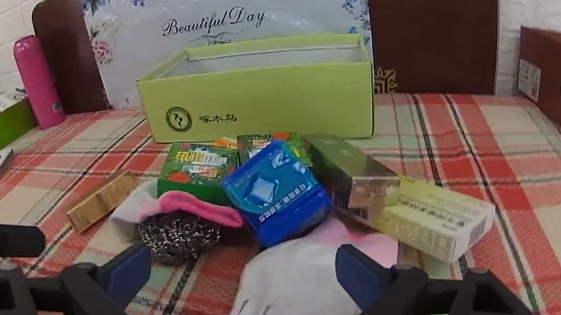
Question: Where along the depth axis is the pink bottle, counting from the camera?
Answer: The camera is 0.594 m from the pink bottle.

Question: Jaw opening for the blue mint box near x=275, y=192?
Answer: roughly 0.054 m

Question: For this photo, is the green box near x=301, y=85 or the blue mint box near x=275, y=192 closer to the camera?
Answer: The blue mint box is nearer.

